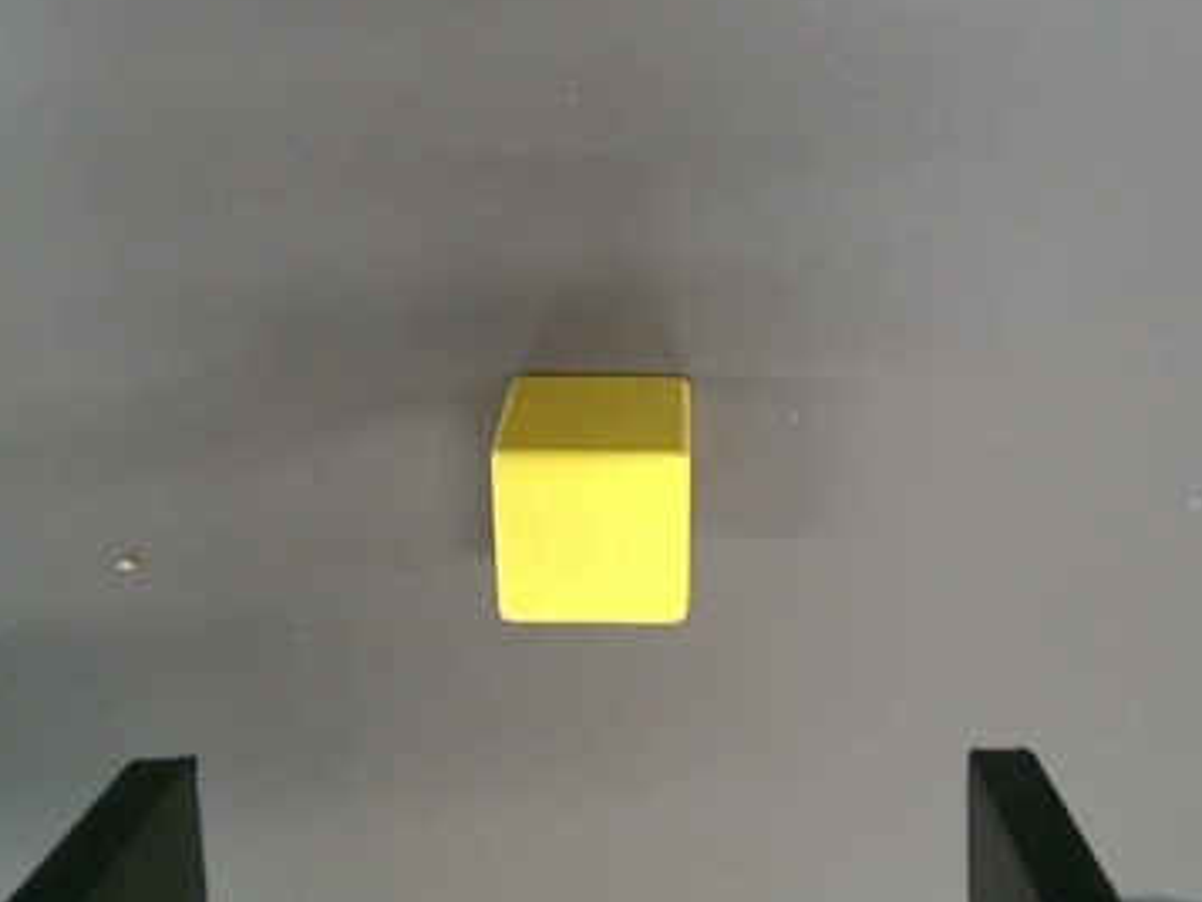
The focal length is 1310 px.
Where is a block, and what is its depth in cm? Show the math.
Position in the image: (597, 499)
Edge pixels: (590, 375), (590, 624)
Span in pixels = 624 - 375 = 249 px
Physical span ≈ 6.7 cm
Depth = focal length · physical span / span in pixels = 1310 · 6.7 / 249 = 35.2 cm
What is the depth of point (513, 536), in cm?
33.3
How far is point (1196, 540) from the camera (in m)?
0.379
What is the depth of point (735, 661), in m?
0.398
